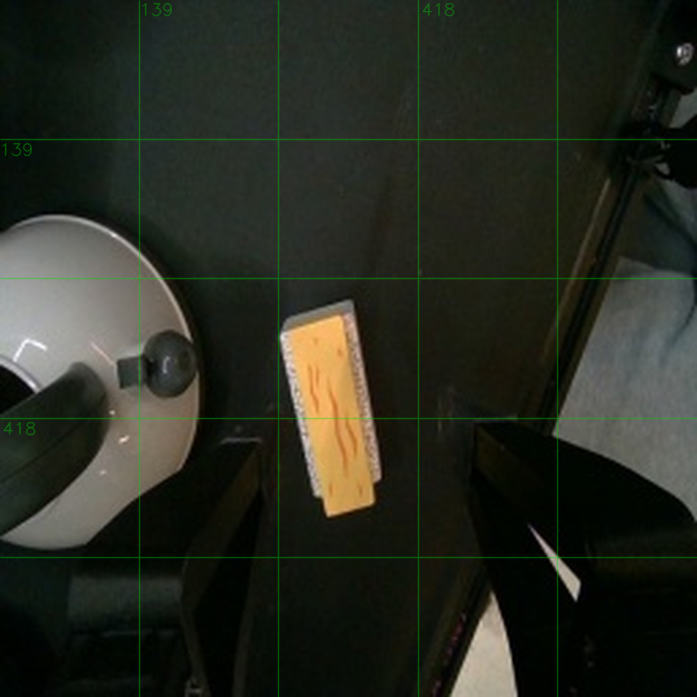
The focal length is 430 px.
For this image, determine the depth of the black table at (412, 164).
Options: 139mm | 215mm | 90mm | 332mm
215mm

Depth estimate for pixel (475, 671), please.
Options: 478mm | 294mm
294mm

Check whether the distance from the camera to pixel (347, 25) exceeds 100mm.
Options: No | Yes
Yes

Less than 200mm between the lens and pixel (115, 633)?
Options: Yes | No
Yes

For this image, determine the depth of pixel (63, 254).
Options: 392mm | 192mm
192mm

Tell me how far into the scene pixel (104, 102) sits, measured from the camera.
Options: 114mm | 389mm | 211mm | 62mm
211mm

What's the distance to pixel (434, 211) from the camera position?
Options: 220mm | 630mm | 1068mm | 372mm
220mm

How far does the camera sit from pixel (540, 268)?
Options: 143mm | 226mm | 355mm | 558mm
226mm

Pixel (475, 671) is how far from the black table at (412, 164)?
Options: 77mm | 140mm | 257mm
257mm

